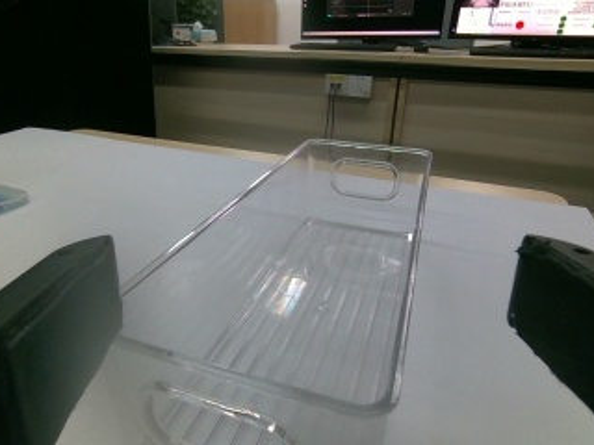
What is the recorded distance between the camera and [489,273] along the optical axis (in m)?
0.294

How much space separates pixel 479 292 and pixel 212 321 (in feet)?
0.579

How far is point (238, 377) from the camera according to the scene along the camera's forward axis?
4.22 inches

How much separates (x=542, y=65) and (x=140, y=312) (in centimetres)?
134.4

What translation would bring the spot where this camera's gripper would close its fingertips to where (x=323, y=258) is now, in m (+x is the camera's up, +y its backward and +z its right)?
(-0.021, -0.191, 0.016)

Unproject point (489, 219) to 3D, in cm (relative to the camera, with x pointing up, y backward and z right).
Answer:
(0.2, -37.4, 17.4)

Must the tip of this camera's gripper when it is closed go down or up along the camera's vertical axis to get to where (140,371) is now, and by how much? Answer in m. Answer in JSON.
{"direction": "down", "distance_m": 0.040}

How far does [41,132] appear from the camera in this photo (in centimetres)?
61.8

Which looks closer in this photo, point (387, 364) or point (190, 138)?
point (387, 364)

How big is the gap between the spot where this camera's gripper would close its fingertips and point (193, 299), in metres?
0.095

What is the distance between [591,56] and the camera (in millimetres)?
1367

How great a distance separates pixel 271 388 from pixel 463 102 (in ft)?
4.999

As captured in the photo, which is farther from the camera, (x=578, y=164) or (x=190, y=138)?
(x=190, y=138)

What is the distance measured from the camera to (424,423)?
0.183m

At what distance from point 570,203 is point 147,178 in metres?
1.518

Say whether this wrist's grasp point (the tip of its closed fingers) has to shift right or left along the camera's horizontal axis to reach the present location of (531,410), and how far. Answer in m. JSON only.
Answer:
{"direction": "right", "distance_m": 0.105}

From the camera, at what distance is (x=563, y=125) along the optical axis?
4.476ft

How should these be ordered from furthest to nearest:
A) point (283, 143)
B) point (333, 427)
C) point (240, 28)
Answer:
point (240, 28)
point (283, 143)
point (333, 427)

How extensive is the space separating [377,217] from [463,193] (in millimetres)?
128

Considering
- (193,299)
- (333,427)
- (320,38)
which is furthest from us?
(320,38)

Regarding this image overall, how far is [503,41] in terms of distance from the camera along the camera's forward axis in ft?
5.252

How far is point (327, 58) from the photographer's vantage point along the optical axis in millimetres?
1404

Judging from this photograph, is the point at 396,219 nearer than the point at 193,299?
No

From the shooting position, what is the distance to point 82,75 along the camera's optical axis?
1.168 m

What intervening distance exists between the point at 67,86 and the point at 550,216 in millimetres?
1217

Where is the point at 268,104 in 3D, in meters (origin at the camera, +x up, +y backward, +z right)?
(0.477, -1.631, -0.118)

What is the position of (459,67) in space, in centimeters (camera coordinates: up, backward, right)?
(46.9, -124.0, 49.0)
